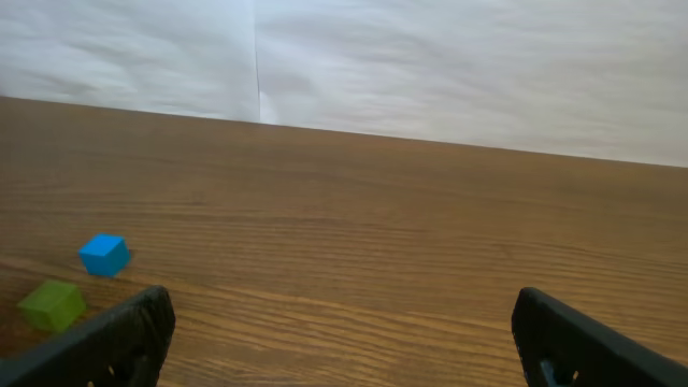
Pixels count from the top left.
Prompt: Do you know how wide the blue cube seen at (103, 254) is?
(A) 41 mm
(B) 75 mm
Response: (A) 41 mm

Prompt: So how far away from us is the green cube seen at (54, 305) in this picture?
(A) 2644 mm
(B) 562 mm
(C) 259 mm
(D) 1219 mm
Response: (C) 259 mm

